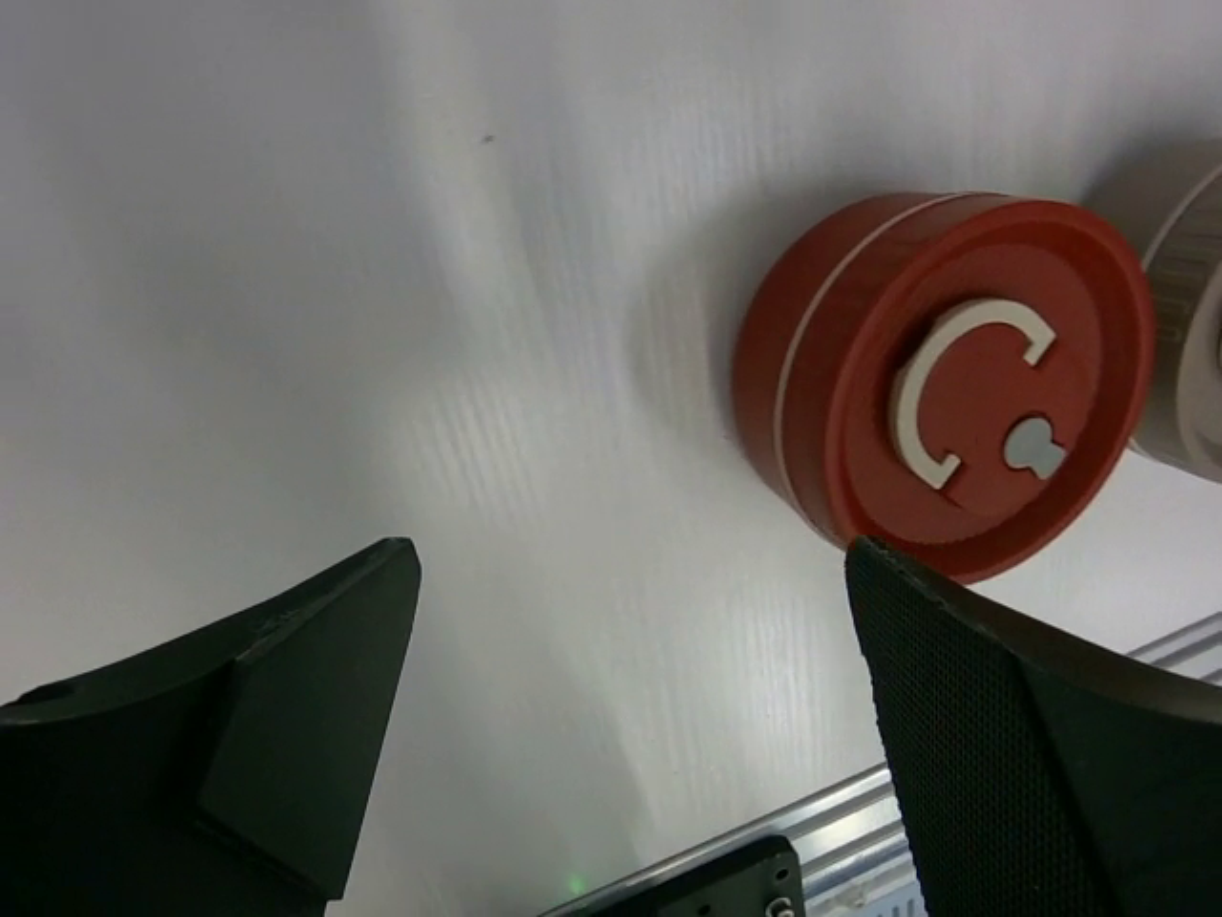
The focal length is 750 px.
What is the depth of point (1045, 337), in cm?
20.7
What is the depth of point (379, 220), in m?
0.198
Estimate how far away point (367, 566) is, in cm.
12.5
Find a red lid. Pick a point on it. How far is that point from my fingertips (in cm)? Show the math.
Where the fingertips would meet: at (625, 556), depth ~ 14.9 cm
Red lid: at (936, 342), depth ~ 19.5 cm
Forward = object depth - fingertip depth = 19.5 - 14.9 = 4.6 cm
Right of the fingertips ~ 8.2 cm
Down from the fingertips ~ -5.0 cm
Distance = sqrt(forward**2 + right**2 + down**2) = sqrt(4.6**2 + 8.2**2 + (-5.0)**2) = 10.6 cm
